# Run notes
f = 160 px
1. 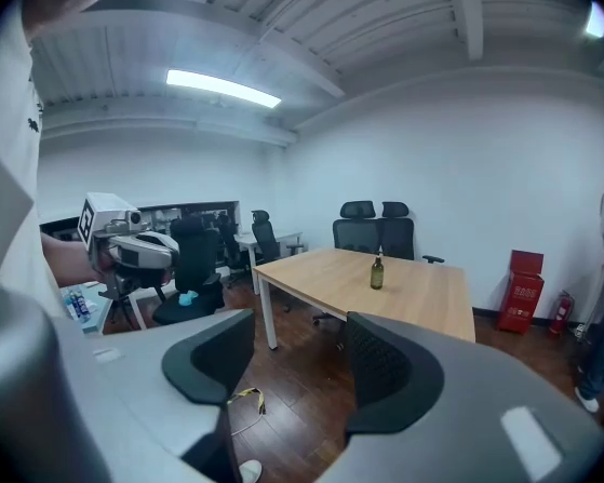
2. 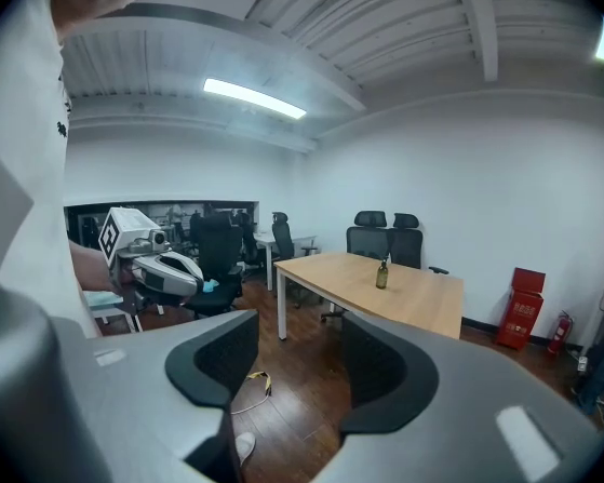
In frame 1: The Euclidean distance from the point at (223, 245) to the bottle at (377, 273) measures 2.14 meters.
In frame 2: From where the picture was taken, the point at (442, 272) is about 1.13 meters away.
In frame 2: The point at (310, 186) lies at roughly 2.61 meters from the camera.
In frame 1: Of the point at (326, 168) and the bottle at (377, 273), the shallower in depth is the bottle at (377, 273).
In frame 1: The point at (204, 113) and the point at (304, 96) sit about 1.23 meters from each other.
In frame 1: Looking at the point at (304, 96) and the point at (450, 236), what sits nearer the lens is the point at (450, 236).
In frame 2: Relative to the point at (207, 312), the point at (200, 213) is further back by 1.13 meters.
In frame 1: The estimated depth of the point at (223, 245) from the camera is 2.21 meters.
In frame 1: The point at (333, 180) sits 1.93 meters from the camera.
